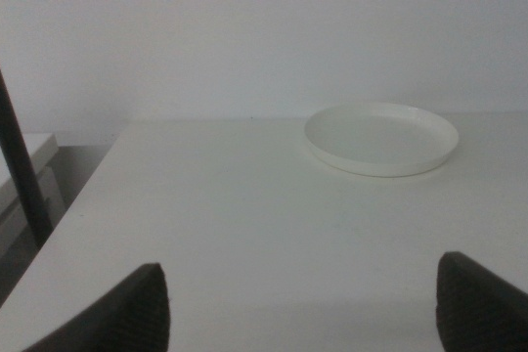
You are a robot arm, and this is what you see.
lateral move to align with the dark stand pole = left: 10.1 in
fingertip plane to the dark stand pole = 11.5 in
